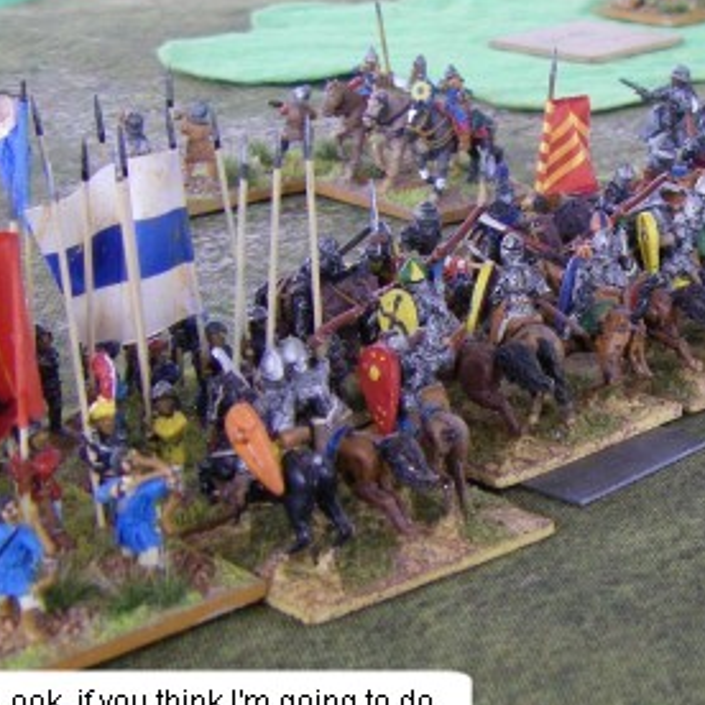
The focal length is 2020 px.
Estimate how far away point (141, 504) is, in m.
0.258
